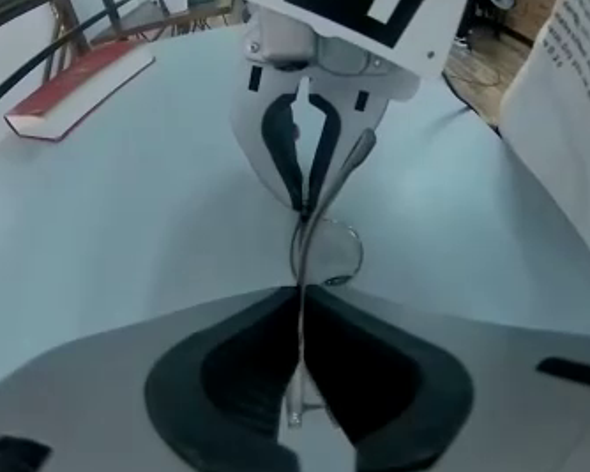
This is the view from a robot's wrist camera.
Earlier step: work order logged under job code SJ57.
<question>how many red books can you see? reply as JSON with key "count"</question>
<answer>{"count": 1}</answer>
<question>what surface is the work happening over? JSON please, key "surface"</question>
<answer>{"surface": "pale, smooth tabletop"}</answer>
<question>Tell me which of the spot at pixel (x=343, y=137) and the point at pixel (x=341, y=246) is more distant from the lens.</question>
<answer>The point at pixel (x=341, y=246)</answer>
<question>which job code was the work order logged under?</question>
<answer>The work order was logged under job code SJ57.</answer>
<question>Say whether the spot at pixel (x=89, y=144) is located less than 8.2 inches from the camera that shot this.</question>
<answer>No</answer>
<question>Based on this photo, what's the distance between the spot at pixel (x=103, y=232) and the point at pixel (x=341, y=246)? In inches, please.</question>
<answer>8.8 inches</answer>
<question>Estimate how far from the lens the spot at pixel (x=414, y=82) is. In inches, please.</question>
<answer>4.9 inches</answer>
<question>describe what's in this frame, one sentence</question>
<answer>Two grippers with black fingers hold a thin-framed pair of glasses between them above a pale table, with a red-covered book off to the upper left.</answer>
